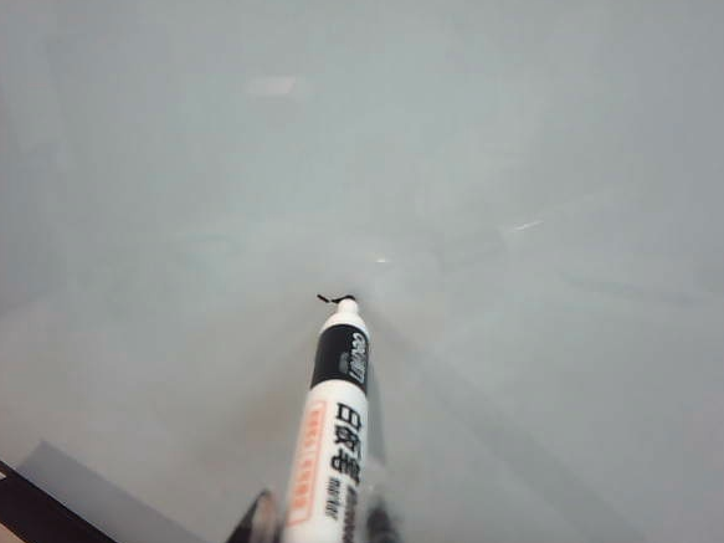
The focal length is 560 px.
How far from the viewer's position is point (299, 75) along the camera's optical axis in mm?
171

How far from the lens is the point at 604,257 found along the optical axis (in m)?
0.139

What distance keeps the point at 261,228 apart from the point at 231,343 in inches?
2.45

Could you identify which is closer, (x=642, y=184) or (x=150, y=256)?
(x=642, y=184)

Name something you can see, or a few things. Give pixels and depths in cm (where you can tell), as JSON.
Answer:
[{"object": "pen", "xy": [325, 438], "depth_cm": 11.3}, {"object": "short black stroke", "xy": [334, 298]}]

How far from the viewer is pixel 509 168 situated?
0.474 ft

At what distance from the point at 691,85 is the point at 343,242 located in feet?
0.341

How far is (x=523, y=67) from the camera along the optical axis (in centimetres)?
13.6

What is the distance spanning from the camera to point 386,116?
0.160 m

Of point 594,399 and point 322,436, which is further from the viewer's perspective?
point 594,399

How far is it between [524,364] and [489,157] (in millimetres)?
61

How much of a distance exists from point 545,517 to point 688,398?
66 mm

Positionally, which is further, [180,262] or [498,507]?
[180,262]

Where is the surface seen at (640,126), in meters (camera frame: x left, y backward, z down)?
(-0.062, -0.126, -0.032)

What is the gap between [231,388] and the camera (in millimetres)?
254

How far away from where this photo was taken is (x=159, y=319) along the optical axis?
0.871 feet

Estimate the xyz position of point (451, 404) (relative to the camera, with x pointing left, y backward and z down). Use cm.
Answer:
(-2.9, -18.4, 4.4)

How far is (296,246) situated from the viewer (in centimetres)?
19.6
